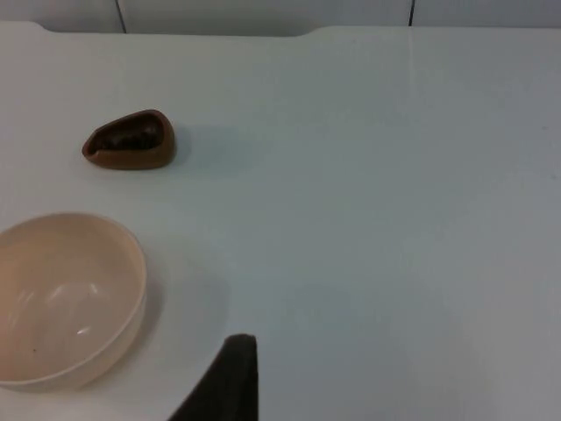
- Depth to the bowl seen at column 66, row 298, please. Reply in plain English.
- The estimated depth of the bowl seen at column 66, row 298 from the camera is 46.1 cm.
- How far back from the lens is the point at column 417, row 202? Reply in plain English.
- The point at column 417, row 202 appears at a camera distance of 51.9 cm.
- how far away is the point at column 371, row 351 from the camera in this shot
Reply in plain English.
- In this image, the depth of the point at column 371, row 351 is roughly 41.8 cm.
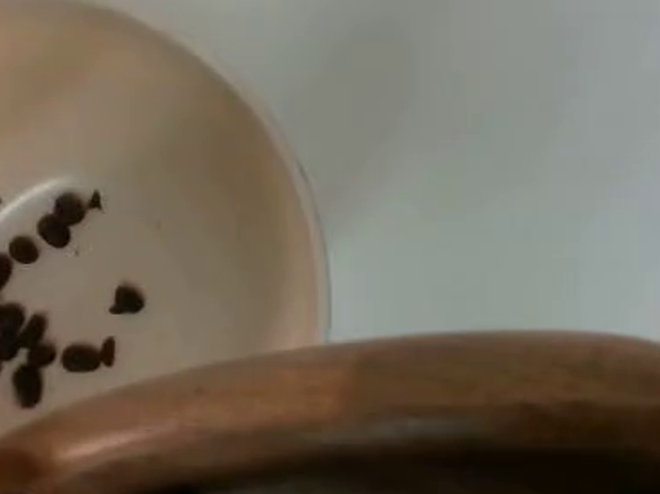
- Depth to the point at column 585, row 61, please. Reply in plain English.
- The estimated depth of the point at column 585, row 61 from the camera is 40.3 cm.
- How far back from the lens is the point at column 304, row 403? Reply in plain English.
- The point at column 304, row 403 appears at a camera distance of 10.0 cm.
- how far away is the point at column 24, row 202 from the camera in this shot
Reply in plain English.
- In this image, the depth of the point at column 24, row 202 is roughly 32.8 cm.
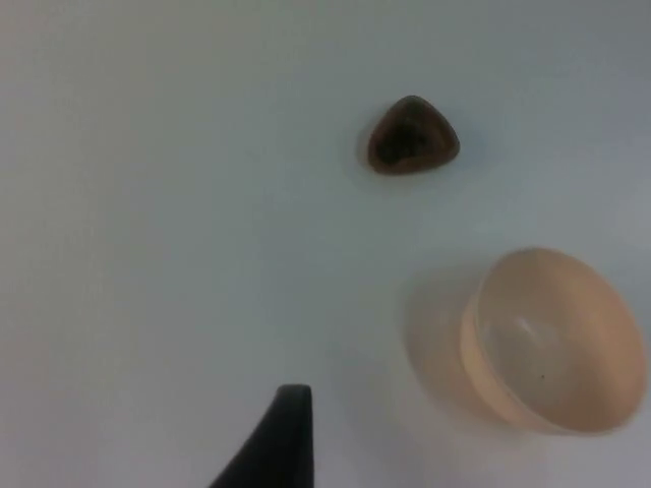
- Depth to the bowl seen at column 553, row 341, please. Reply in plain English.
- The estimated depth of the bowl seen at column 553, row 341 from the camera is 52.5 cm.
- How far back from the lens is the point at column 507, row 23? Reply in plain English.
- The point at column 507, row 23 appears at a camera distance of 74.4 cm.
- how far away is the point at column 21, row 145 from the camera in this shot
Reply in plain English.
- In this image, the depth of the point at column 21, row 145 is roughly 46.2 cm.
